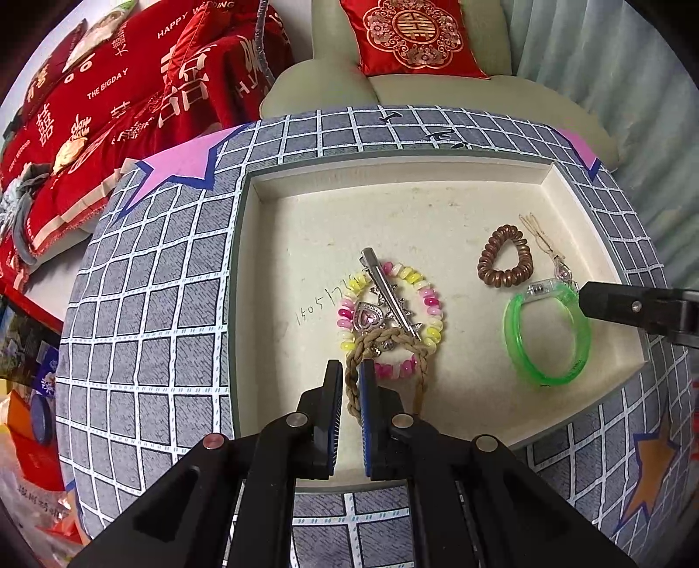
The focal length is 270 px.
whether the point at x=156, y=270 is farther from the viewer than the point at x=494, y=277
Yes or no? Answer: Yes.
I want to know how far the point at x=169, y=291 is from the camera. Answer: 18.0 cm.
Check whether the distance from the camera to the point at x=423, y=434 exceeds 16 cm. Yes or no? Answer: No.
How far off is the point at x=370, y=87 from whoever took this picture? Answer: 52.0 cm.
Looking at this photo, would you say the point at x=324, y=112 is nearer to the camera than the point at x=326, y=439? Yes or no? Answer: No.
Any idea how far the point at x=156, y=270 is from the point at x=326, y=439? Answer: 21.3 cm.
I'm wondering how far the point at x=370, y=87 is from the point at x=494, y=277. Answer: 62.9 cm.
How far do you reckon the point at x=169, y=291 is from the point at x=324, y=112? Answer: 27.0 cm.
